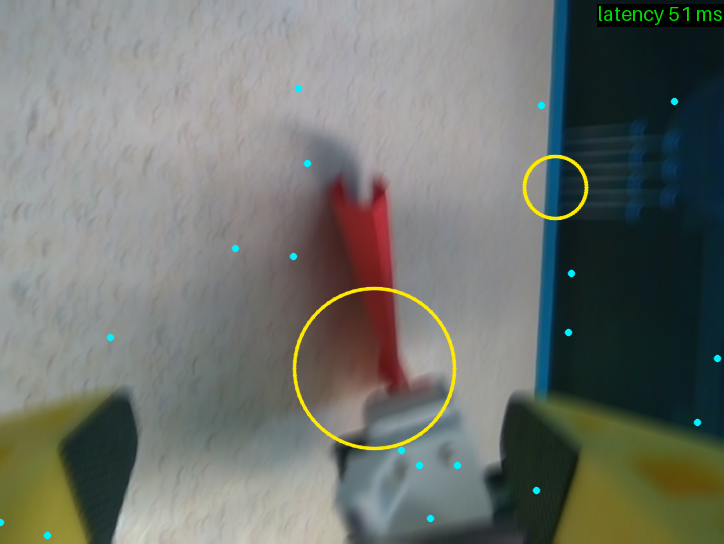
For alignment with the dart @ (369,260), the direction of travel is right.
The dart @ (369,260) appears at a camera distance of 13 inches.
